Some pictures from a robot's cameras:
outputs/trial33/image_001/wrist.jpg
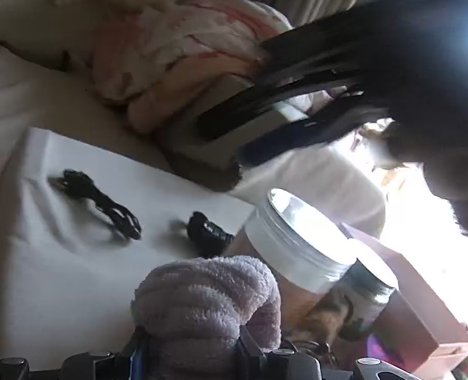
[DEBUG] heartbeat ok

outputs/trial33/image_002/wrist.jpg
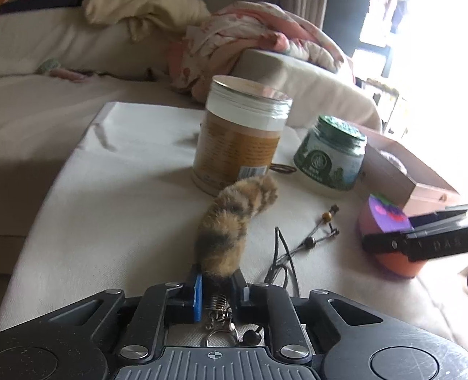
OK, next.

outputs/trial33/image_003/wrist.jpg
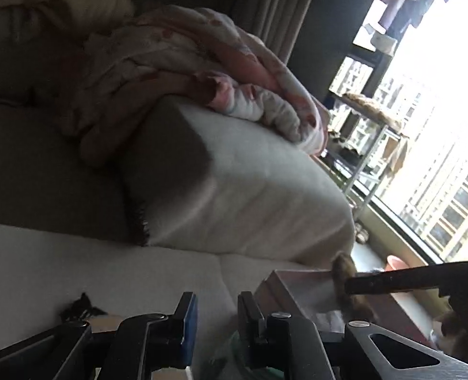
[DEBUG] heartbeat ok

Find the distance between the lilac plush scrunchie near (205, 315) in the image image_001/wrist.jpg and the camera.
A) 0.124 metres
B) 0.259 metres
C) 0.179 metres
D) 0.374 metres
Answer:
A
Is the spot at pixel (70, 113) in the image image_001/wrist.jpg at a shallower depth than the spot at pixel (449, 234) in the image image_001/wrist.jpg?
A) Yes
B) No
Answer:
A
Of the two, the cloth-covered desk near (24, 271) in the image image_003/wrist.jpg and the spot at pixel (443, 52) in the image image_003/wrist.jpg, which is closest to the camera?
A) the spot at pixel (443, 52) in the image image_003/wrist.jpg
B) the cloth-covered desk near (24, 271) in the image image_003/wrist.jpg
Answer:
B
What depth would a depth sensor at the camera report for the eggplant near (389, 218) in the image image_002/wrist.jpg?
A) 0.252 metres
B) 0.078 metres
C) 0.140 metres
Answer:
A
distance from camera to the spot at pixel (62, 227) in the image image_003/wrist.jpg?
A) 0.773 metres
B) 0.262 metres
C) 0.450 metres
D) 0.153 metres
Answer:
C
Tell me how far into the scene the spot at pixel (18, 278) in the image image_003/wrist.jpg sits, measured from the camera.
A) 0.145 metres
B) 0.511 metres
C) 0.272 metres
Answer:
C
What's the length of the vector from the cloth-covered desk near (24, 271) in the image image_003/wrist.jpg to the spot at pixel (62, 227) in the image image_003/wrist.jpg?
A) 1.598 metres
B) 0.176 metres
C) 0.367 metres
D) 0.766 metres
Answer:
B
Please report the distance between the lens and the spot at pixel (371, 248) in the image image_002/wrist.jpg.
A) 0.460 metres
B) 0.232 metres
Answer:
B
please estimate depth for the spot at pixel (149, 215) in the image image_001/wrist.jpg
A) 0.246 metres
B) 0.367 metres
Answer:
B
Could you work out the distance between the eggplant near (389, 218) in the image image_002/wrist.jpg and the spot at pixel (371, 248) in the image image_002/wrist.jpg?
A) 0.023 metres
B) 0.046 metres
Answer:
B
